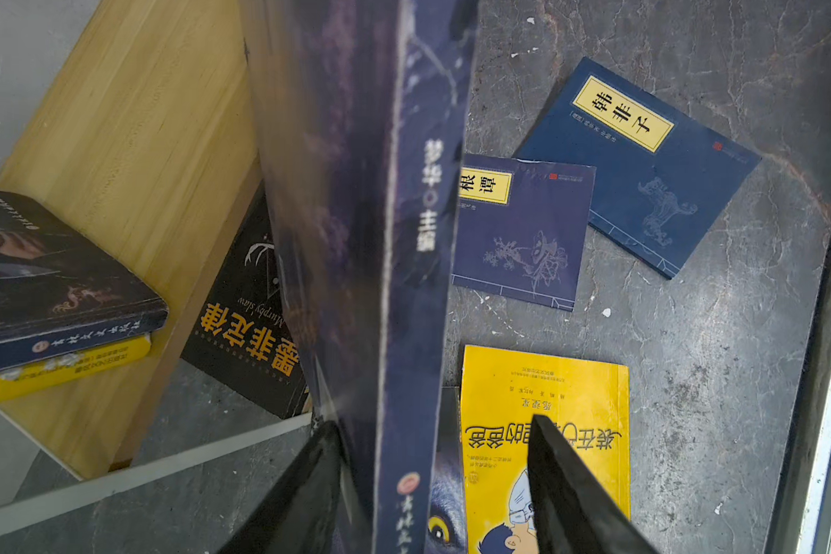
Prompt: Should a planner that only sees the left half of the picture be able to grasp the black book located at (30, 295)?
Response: yes

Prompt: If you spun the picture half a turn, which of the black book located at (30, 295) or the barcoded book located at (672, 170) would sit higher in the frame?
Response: the black book

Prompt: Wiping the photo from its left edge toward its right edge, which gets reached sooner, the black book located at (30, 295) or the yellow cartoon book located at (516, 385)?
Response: the black book

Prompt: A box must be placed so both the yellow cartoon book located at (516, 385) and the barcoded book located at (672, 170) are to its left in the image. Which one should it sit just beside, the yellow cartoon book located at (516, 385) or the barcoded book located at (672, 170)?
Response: the barcoded book

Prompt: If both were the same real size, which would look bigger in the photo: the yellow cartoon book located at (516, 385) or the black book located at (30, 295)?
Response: the black book

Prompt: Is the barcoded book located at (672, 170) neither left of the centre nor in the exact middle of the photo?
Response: yes

